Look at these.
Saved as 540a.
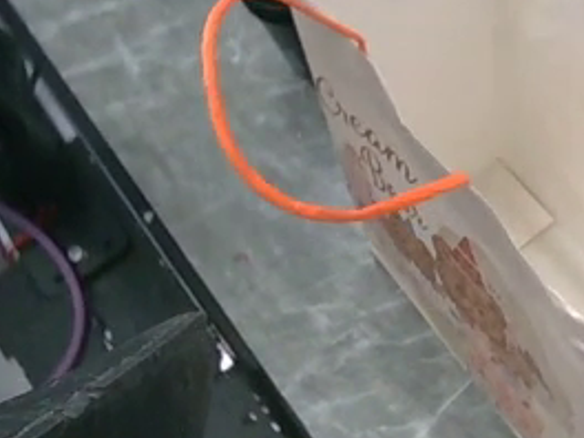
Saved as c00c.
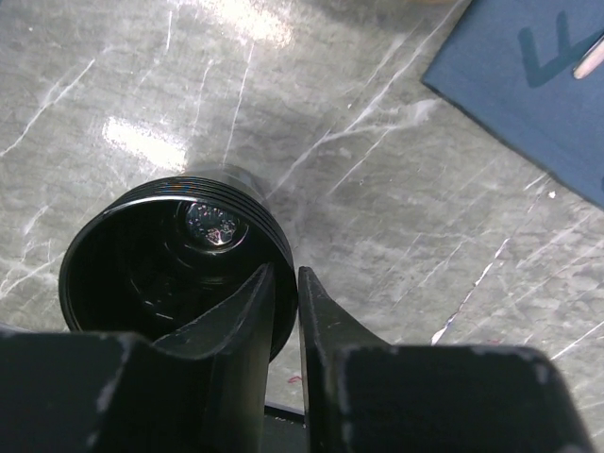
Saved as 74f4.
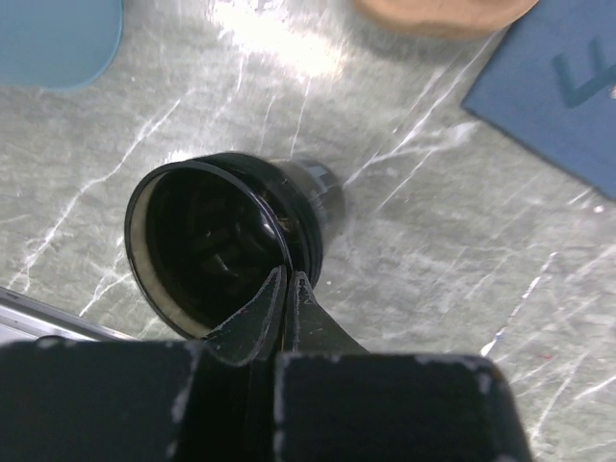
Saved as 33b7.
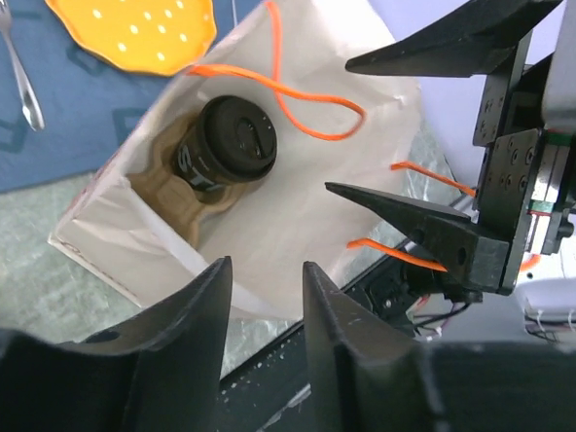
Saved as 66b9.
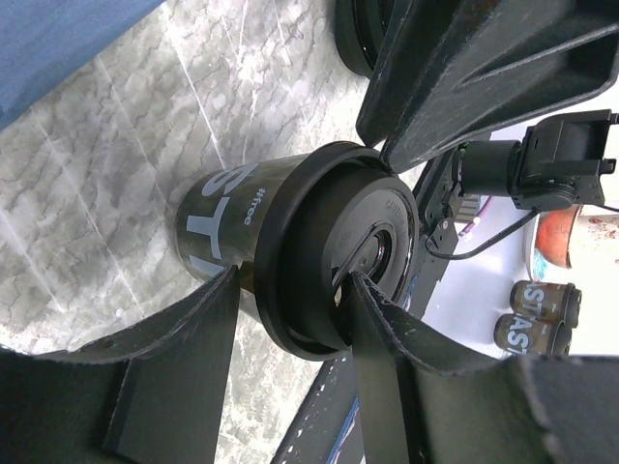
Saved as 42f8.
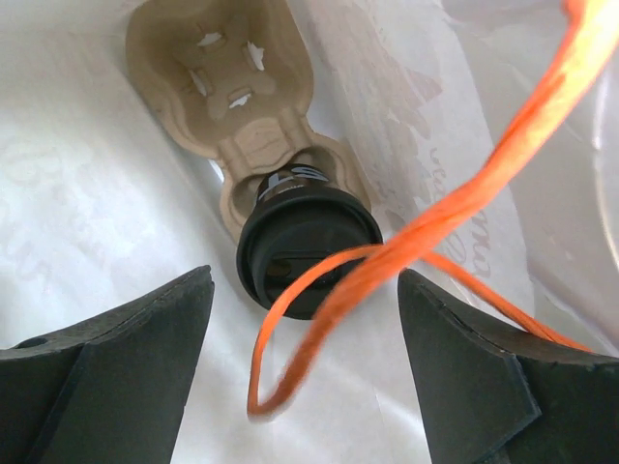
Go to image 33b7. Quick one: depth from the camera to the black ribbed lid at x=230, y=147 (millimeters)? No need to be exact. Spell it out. three hundred forty-six millimetres
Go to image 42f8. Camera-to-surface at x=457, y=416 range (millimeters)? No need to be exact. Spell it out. eighty-five millimetres
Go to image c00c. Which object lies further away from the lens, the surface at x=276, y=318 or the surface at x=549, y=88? the surface at x=549, y=88
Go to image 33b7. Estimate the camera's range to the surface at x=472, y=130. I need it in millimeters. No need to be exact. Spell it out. seven hundred thirty-four millimetres
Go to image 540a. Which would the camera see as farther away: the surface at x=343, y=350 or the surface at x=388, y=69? the surface at x=343, y=350
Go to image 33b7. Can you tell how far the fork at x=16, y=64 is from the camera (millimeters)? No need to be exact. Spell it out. three hundred seventy-nine millimetres
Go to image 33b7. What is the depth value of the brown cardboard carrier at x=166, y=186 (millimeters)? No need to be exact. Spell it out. three hundred ninety-five millimetres
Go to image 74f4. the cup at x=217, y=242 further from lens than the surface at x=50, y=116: nope
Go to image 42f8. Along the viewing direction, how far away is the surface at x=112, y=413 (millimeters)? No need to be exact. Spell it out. seventy-eight millimetres
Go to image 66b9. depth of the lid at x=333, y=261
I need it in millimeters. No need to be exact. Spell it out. one hundred twenty-nine millimetres
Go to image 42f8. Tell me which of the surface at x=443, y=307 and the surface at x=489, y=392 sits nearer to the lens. the surface at x=489, y=392
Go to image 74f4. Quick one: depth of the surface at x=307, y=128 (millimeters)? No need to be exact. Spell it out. two hundred sixty-six millimetres
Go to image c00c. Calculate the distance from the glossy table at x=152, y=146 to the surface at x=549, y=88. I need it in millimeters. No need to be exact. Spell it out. two hundred fifty-five millimetres
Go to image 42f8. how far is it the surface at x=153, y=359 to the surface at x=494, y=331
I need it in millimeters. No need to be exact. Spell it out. eighty-four millimetres
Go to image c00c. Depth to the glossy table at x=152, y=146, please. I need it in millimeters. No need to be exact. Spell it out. two hundred thirty-one millimetres
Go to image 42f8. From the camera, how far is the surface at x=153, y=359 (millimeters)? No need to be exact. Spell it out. ninety-seven millimetres
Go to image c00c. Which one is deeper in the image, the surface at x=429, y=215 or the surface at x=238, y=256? the surface at x=429, y=215
